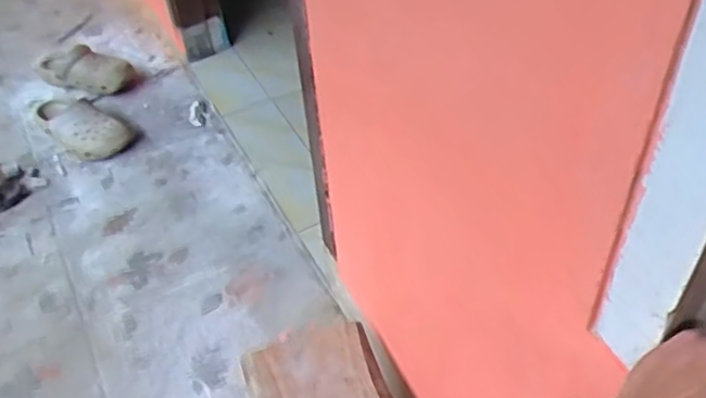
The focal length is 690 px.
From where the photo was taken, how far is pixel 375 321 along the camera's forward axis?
1111mm

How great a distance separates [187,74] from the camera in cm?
155.2

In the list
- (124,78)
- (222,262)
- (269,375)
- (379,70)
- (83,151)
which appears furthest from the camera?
(124,78)

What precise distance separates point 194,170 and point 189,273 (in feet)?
0.843

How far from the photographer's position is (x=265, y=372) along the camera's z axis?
3.116ft

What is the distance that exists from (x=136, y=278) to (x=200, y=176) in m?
0.269

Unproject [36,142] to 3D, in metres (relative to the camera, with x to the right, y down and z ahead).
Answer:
(-0.671, -0.119, 1.461)

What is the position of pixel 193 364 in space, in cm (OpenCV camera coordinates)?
(-24.9, 25.9, 107.8)

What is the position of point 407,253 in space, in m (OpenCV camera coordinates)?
(0.084, 0.084, 1.056)

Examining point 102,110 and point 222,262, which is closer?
point 222,262

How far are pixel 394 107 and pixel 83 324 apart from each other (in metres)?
0.663

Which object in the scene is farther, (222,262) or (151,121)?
(151,121)

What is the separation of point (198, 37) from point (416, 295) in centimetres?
82.7

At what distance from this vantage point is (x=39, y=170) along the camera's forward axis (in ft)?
4.506

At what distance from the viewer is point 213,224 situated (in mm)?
1277

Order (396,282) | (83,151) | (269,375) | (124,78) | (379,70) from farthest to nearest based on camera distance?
(124,78) > (83,151) > (396,282) > (269,375) > (379,70)

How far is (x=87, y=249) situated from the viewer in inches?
49.37

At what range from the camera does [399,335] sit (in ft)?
3.637

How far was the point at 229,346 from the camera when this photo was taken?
1.123 meters

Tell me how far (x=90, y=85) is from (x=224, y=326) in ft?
2.343

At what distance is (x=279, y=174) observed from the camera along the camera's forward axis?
4.386ft

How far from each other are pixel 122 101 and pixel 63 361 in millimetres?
598

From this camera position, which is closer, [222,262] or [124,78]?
[222,262]
